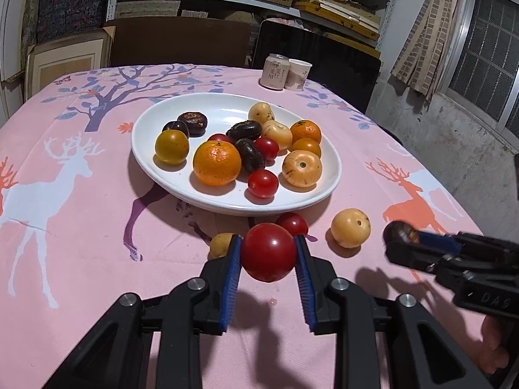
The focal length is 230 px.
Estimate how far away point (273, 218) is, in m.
0.219
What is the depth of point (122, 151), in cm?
23.7
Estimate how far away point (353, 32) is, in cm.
129.6
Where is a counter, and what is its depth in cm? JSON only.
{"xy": [86, 238], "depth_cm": 14.5}
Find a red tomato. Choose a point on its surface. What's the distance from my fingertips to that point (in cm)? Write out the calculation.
Where the fingertips would meet: at (266, 245), depth ~ 13.1 cm
Red tomato: at (269, 252), depth ~ 10.4 cm
Ahead = object depth - fingertip depth = 10.4 - 13.1 = -2.7 cm
Right of the fingertips ~ 0.1 cm
Down from the fingertips ~ -0.4 cm
Straight-line distance = sqrt(ahead**2 + right**2 + down**2) = sqrt((-2.7)**2 + 0.1**2 + (-0.4)**2) = 2.7 cm
